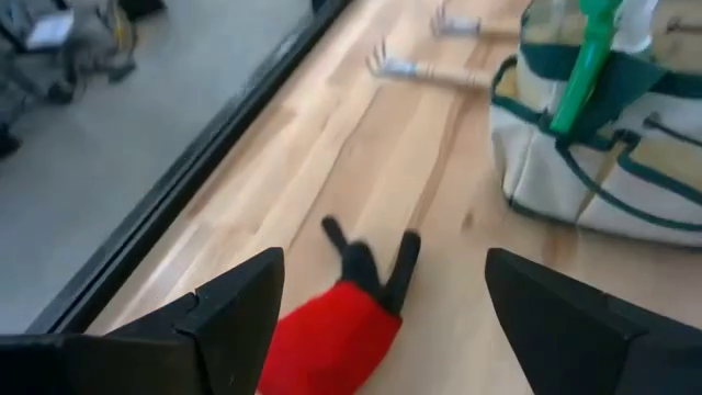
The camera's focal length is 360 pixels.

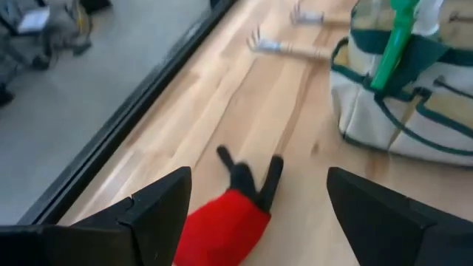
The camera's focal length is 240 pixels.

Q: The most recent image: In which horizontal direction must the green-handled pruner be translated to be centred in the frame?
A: left
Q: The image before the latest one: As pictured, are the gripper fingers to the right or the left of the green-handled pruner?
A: left
